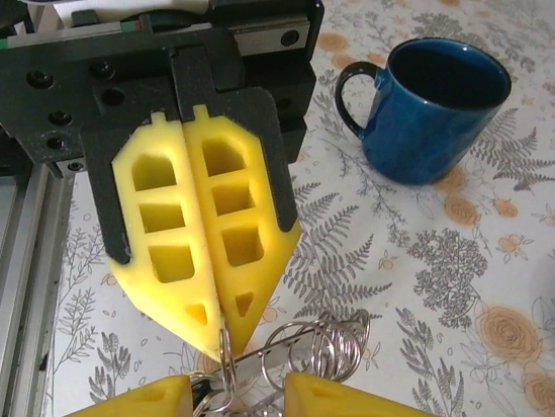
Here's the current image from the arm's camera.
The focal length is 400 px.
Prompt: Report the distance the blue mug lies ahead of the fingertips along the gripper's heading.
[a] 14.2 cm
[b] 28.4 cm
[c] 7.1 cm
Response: b

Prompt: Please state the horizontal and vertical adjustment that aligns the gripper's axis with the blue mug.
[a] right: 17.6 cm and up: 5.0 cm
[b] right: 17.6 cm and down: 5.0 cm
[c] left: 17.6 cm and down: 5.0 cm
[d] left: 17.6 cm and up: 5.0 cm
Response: a

